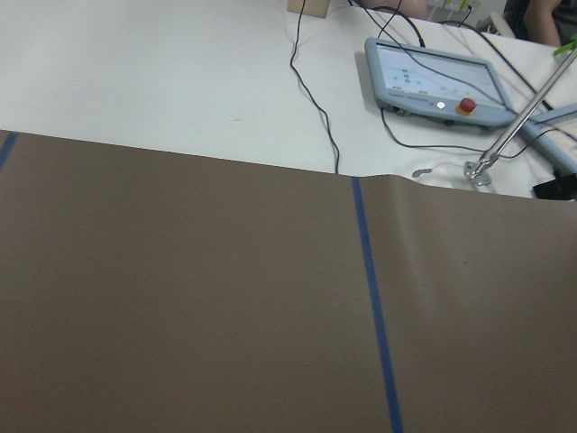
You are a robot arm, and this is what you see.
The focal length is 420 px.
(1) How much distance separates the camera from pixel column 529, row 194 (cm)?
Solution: about 74cm
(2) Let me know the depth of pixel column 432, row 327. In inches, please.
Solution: about 17in
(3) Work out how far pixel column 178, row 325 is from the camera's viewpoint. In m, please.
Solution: about 0.38m
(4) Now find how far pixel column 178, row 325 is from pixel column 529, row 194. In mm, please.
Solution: about 654mm
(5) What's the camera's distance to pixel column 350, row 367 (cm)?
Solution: about 38cm
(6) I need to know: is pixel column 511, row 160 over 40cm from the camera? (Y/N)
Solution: Y
